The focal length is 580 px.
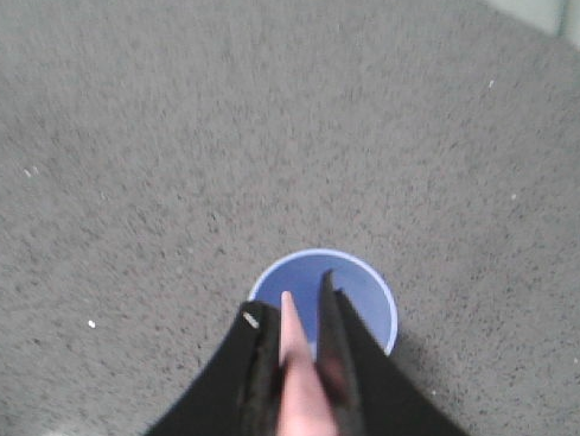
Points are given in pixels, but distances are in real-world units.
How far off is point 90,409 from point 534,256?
0.332 meters

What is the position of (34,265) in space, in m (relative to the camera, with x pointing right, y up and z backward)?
(-0.194, -0.036, -0.448)

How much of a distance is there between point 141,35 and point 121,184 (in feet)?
0.629

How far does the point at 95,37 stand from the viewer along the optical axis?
1.940 ft

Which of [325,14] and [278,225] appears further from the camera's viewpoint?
[325,14]

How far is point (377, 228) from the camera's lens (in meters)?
0.460

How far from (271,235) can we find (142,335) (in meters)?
0.119

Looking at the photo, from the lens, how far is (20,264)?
17.67 inches

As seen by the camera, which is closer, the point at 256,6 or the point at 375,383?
the point at 375,383

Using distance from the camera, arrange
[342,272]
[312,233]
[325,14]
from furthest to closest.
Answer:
[325,14]
[312,233]
[342,272]

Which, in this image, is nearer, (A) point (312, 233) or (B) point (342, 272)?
(B) point (342, 272)

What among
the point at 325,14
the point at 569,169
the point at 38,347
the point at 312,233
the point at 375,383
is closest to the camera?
the point at 375,383

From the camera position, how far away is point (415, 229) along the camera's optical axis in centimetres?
45.9

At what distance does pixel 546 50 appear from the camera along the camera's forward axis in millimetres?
570

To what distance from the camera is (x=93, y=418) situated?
1.267 feet

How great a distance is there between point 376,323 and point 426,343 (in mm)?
92

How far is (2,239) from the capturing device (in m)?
0.461

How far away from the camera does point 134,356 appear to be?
0.407 m

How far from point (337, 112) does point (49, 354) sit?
0.307 metres

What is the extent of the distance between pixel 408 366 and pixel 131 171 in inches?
10.72

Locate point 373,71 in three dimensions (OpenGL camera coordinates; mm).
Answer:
(80, 141, -558)

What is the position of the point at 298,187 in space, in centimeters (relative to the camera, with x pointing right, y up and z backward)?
(0.7, 2.6, -48.4)

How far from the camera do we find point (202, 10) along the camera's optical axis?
61.4cm
